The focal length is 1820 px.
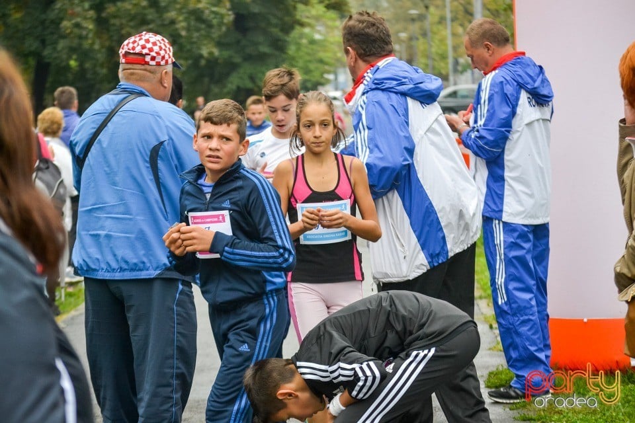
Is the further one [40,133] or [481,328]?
[40,133]

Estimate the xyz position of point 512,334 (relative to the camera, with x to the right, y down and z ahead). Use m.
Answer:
(1.23, 0.78, 11.48)

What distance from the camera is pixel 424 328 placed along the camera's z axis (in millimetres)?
7910

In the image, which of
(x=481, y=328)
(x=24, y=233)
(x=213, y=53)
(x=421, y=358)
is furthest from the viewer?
(x=213, y=53)

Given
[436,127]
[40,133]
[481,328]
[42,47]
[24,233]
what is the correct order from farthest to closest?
1. [42,47]
2. [40,133]
3. [481,328]
4. [436,127]
5. [24,233]

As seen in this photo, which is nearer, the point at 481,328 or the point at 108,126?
the point at 108,126

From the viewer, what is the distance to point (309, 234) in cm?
959

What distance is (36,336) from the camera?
3037 millimetres

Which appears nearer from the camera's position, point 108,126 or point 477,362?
point 108,126

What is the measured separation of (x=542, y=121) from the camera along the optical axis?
11.6 metres

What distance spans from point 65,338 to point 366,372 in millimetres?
3680

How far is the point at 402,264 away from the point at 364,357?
8.04 ft

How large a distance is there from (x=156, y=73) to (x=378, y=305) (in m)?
1.94

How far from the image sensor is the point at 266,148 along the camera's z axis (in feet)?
40.9

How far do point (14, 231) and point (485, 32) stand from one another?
28.2 feet

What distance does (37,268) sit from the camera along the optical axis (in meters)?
3.32

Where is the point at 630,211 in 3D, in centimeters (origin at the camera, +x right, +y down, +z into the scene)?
(130, 0, 757)

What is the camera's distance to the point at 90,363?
29.6 feet

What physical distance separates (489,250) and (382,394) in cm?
433

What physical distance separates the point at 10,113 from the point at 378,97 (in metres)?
6.58

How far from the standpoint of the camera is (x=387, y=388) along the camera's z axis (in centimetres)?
757

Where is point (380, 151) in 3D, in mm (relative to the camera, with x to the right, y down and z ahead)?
(330, -316, 9594)

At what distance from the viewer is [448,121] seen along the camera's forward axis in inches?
465
